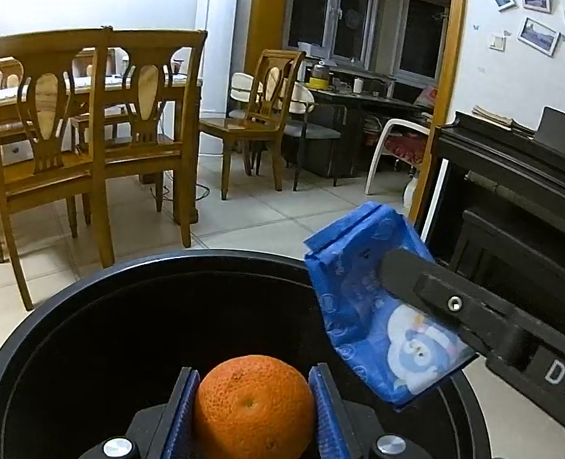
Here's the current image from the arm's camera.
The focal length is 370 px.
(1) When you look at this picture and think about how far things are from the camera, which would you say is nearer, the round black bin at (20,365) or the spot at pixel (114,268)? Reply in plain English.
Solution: The round black bin at (20,365) is nearer the lens.
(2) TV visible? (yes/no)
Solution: No.
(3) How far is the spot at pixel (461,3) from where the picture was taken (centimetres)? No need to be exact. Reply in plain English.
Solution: It's about 159 centimeters away.
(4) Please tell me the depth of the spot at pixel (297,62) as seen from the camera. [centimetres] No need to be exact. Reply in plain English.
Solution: Roughly 230 centimeters.
